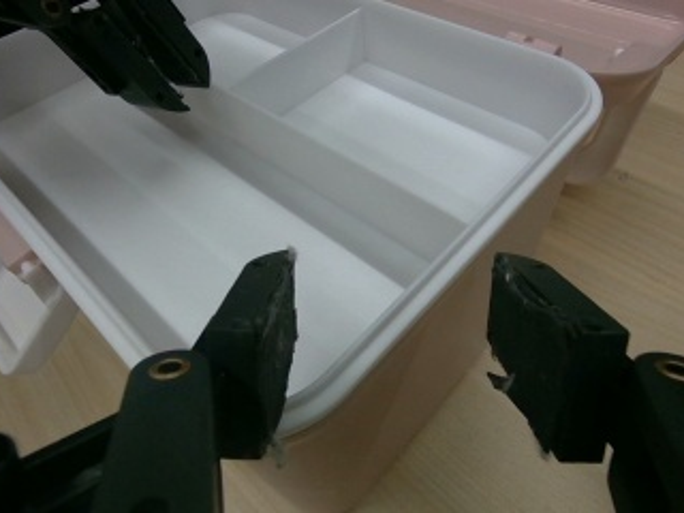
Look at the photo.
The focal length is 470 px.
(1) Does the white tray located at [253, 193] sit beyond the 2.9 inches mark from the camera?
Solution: Yes.
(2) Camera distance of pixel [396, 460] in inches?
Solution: 8.0
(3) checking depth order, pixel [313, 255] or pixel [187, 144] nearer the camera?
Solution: pixel [313, 255]
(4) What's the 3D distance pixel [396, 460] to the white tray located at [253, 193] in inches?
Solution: 5.1
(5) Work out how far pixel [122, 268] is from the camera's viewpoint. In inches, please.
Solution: 6.2
